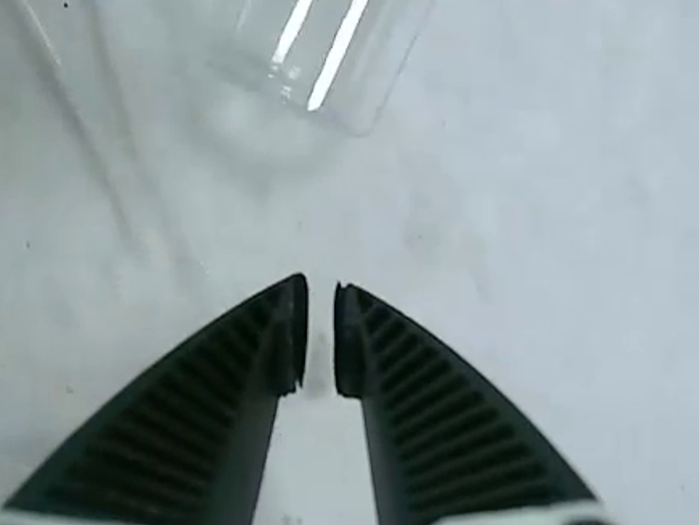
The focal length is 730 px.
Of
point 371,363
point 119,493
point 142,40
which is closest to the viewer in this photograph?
point 119,493

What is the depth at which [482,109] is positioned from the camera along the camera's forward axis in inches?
7.39

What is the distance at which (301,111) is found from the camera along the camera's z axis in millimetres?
187

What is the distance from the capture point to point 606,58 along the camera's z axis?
185 millimetres

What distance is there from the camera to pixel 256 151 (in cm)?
19.0

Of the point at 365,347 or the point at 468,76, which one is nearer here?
the point at 365,347

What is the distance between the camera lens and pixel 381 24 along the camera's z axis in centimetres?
17.9

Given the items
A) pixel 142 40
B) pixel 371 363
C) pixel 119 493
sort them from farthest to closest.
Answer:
pixel 142 40
pixel 371 363
pixel 119 493

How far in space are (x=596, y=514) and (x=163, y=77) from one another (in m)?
0.144

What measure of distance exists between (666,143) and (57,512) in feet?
0.559

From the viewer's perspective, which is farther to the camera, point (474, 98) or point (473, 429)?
point (474, 98)

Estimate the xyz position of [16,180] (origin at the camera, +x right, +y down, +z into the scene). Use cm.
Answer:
(-8.8, -2.2, 19.0)

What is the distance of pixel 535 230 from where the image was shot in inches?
7.85

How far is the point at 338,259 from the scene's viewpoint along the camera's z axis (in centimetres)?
20.2

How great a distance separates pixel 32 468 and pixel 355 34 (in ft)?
0.518

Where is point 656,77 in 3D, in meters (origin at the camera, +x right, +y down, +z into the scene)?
(0.079, -0.047, 0.187)

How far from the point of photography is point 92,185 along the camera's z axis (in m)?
0.191

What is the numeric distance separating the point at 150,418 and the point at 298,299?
1.65 inches

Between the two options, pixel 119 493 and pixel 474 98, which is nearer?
pixel 119 493

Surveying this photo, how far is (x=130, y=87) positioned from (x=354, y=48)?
2.26 inches

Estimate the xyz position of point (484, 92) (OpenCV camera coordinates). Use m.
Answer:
(0.035, -0.044, 0.186)

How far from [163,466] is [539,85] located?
13.8 cm

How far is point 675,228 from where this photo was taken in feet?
0.659
